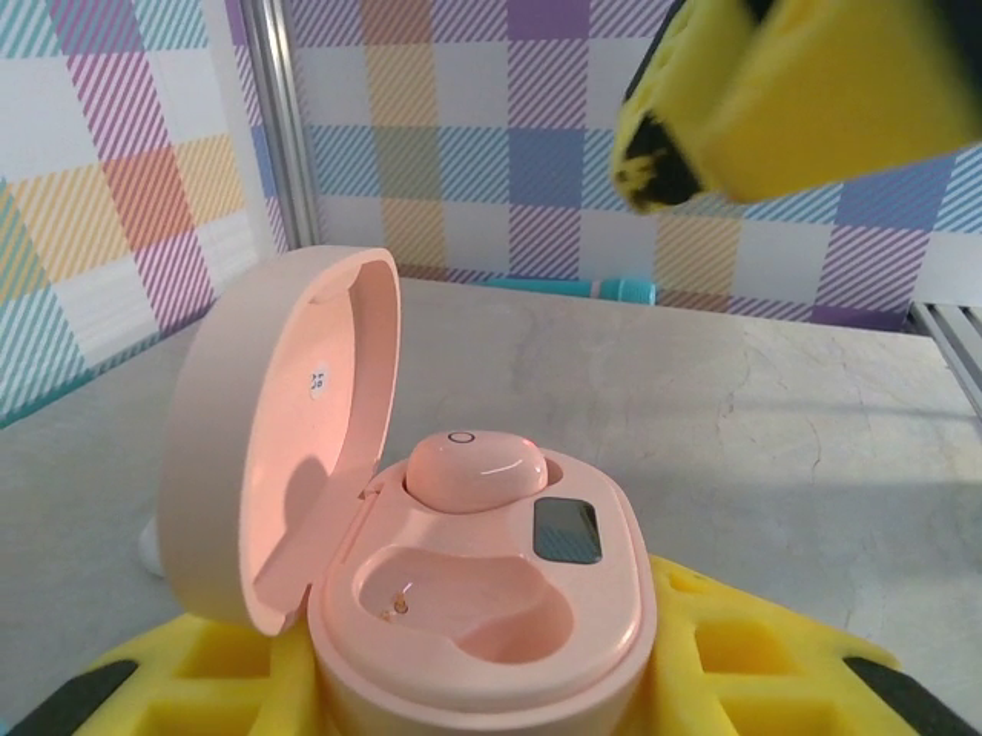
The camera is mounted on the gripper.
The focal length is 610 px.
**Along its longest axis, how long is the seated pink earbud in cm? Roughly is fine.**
2 centimeters

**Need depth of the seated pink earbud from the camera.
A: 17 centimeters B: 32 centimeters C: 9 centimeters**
C

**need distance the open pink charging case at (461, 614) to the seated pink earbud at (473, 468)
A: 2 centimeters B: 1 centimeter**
A

